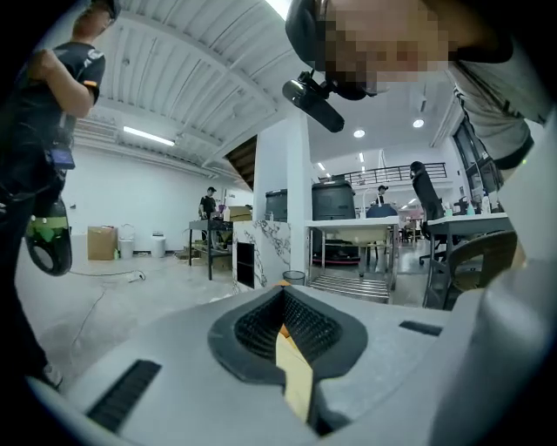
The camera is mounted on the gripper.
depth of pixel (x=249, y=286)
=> Somewhere near 1.16 metres.
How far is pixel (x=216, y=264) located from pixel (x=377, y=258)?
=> Around 2.83 metres.
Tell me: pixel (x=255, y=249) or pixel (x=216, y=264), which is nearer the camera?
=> Pixel (x=255, y=249) is closest.
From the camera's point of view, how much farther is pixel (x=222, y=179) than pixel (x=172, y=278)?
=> Looks like 3.14 metres.
